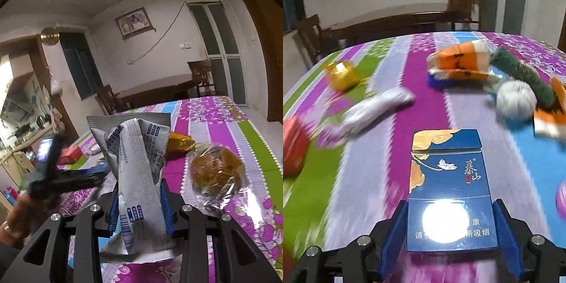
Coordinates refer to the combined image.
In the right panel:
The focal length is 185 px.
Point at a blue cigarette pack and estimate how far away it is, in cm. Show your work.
Position in the image: (447, 190)
Edges: (409, 191), (489, 190)
Apparent size = √((489 − 409)² + (191 − 190)²) = 80 px
Physical size ≈ 5.2 cm
Distance = focal length × physical size ÷ apparent size = 185 × 5.2 ÷ 80 = 12.0 cm
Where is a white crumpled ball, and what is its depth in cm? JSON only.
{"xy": [516, 100], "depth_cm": 16.7}
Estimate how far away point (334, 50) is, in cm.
138.0
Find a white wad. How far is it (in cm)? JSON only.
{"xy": [378, 109], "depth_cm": 17.9}
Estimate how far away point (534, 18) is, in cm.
173.7
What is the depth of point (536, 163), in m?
0.153
